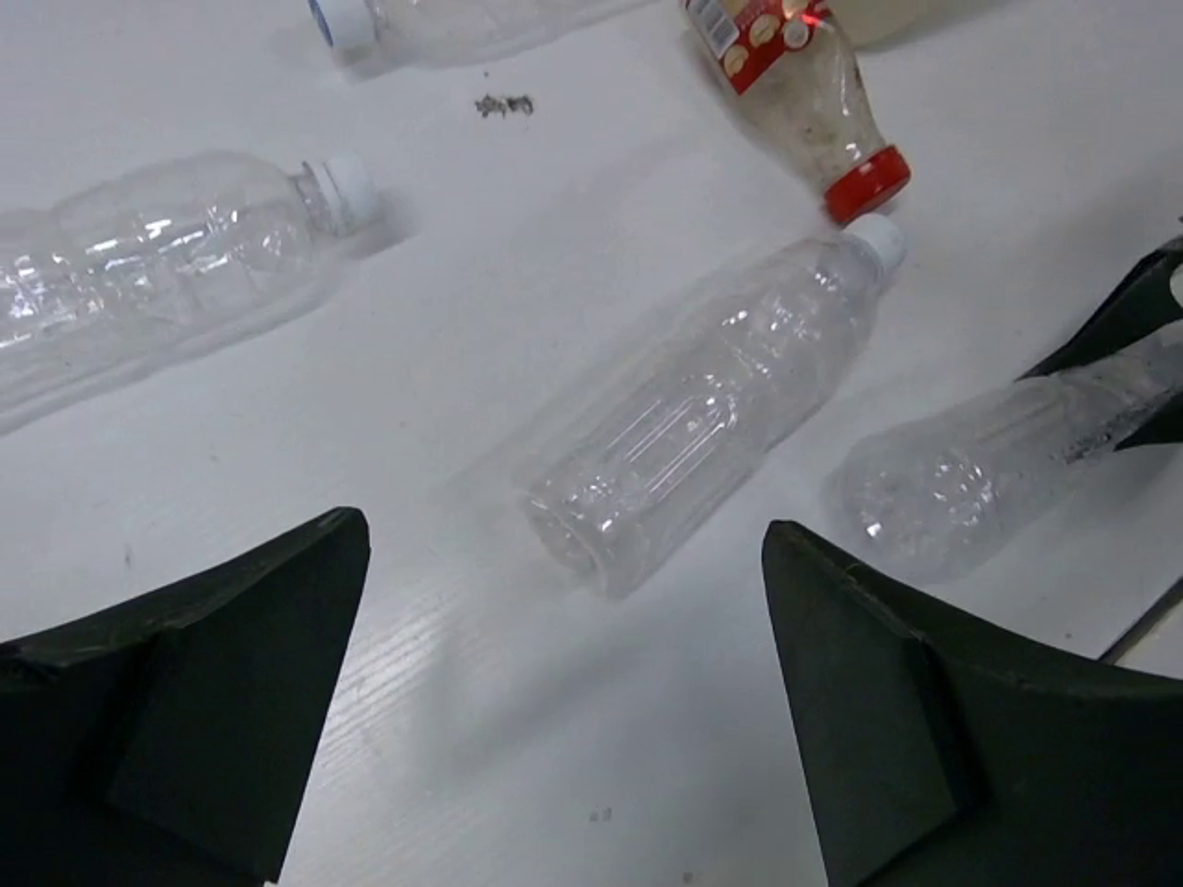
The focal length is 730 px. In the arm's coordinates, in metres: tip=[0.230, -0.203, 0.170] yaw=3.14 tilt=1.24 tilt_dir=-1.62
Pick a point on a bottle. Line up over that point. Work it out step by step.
Bottle: pixel (762, 355)
Going straight down, the gripper lands at: (522, 623)
Offset right in the image ≈ 0.088 m
Offset up in the image ≈ 0.100 m
Image right, in the arm's axes = (cos(yaw), sin(yaw)) = (cos(3.14), sin(3.14)) = (-1.000, 0.002)
Image up, in the arm's axes = (-sin(yaw), cos(yaw)) = (-0.002, -1.000)
Move = offset right · image right + offset up · image up = 0.088 · (-1.000, 0.002) + 0.100 · (-0.002, -1.000) = (-0.088, -0.100) m
Target = tip + move = (0.230, -0.203) + (-0.088, -0.100) = (0.142, -0.303) m
Length of the move = √((-0.088)² + (-0.100)²) = 0.133 m
Lined up before moving (within 0.02 m)? 0.133 ≥ 0.02, so no
